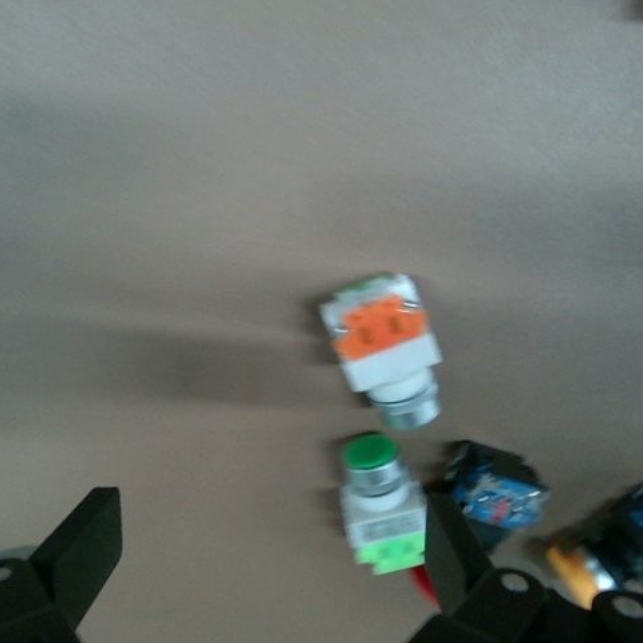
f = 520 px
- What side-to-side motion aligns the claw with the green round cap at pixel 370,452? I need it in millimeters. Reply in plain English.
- I need to move sideways to line up with the green round cap at pixel 370,452, and the move is 39 millimeters right.
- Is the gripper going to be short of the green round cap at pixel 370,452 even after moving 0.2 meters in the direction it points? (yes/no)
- no
